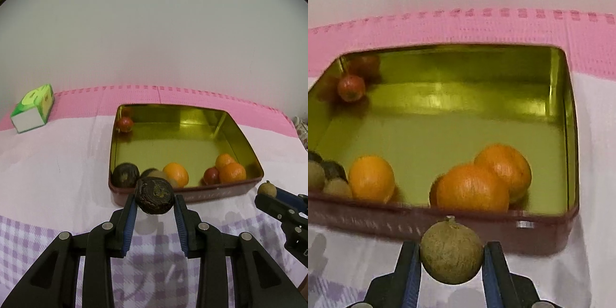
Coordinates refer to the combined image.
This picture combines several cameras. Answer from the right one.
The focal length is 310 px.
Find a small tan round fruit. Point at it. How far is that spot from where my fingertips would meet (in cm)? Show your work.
Where the fingertips would meet: at (451, 257), depth: about 12.9 cm
Small tan round fruit: at (451, 251), depth: about 10.9 cm
Ahead = object depth - fingertip depth = 10.9 - 12.9 = -2.0 cm
Right of the fingertips: about 0.0 cm
Down from the fingertips: about -0.8 cm
Total distance = sqrt(ahead^2 + right^2 + down^2) = sqrt((-2.0)^2 + 0.0^2 + (-0.8)^2) = 2.2 cm
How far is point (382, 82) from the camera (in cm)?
33.1
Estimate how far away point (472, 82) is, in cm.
30.6
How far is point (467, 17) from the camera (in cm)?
40.3
